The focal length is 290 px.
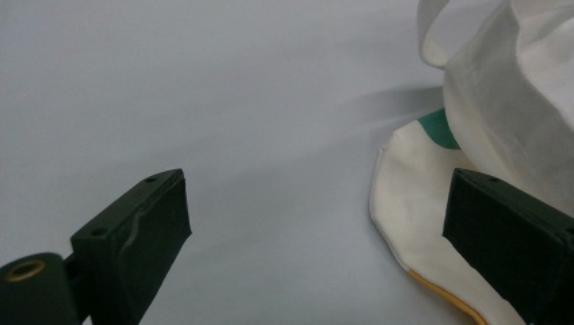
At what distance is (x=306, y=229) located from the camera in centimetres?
16.0

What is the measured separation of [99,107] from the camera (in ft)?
0.55

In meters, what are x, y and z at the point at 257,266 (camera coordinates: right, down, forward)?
(-0.015, 0.052, 0.149)

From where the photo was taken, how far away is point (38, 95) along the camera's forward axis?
0.545 feet

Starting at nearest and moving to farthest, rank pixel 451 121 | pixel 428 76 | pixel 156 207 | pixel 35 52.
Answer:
pixel 156 207
pixel 451 121
pixel 35 52
pixel 428 76

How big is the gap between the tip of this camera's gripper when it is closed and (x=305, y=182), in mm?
57

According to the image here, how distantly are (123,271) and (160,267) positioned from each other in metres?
0.02

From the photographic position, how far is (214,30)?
20.4 cm

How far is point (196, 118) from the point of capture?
176mm

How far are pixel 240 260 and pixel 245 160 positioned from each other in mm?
55

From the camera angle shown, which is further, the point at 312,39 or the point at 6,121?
the point at 312,39

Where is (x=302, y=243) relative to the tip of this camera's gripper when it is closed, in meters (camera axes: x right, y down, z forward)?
(-0.001, 0.035, 0.043)

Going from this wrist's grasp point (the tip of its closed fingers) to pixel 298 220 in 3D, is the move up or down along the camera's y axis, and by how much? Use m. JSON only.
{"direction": "down", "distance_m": 0.024}

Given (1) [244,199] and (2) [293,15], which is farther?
(2) [293,15]

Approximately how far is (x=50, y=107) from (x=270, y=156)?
0.415 ft

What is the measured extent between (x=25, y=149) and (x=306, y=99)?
160 mm

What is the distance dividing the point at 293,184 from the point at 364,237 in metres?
0.05

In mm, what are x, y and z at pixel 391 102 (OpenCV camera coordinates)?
(72, -42, 203)

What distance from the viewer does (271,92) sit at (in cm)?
19.1

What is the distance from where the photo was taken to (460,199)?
8.8 cm

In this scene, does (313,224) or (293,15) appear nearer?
(313,224)

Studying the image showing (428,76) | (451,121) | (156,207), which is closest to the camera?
(156,207)

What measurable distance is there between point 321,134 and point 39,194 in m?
0.15

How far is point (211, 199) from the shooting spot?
0.16 m

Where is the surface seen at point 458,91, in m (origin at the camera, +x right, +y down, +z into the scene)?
(0.086, -0.036, 0.148)

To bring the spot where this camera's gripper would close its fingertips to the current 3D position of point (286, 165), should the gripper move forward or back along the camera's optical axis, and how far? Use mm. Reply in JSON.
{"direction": "forward", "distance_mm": 59}

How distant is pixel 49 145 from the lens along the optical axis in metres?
0.16
